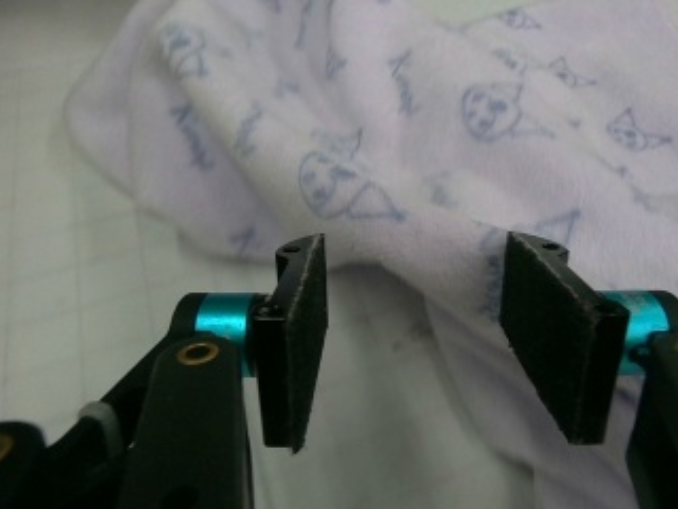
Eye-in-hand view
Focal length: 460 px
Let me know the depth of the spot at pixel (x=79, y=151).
21.1 centimetres

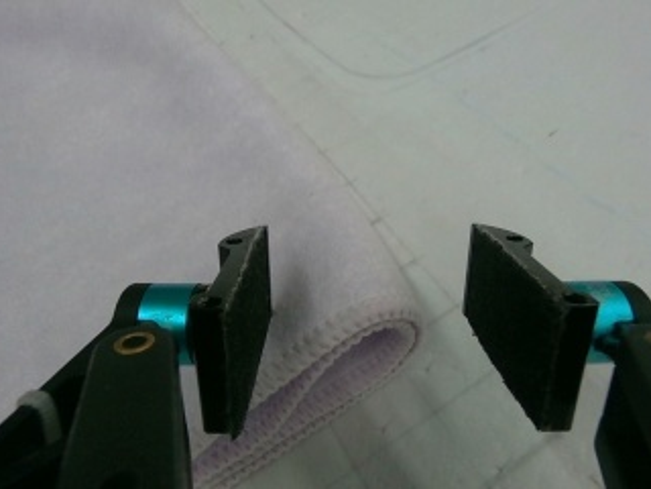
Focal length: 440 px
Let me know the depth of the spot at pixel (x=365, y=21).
20.8 centimetres

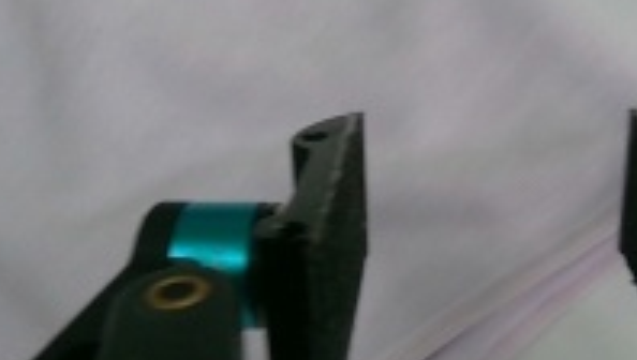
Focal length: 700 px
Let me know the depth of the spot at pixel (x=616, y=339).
16.9 centimetres

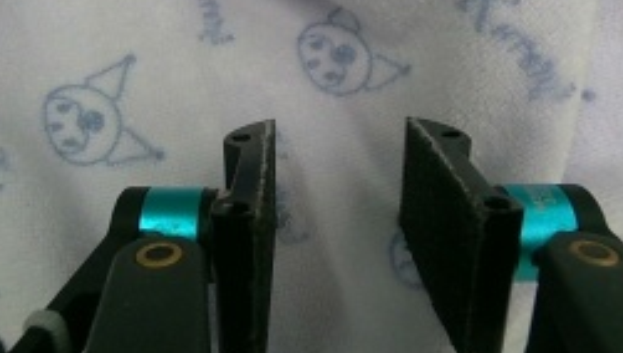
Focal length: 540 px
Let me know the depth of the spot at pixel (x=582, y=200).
8.4 centimetres

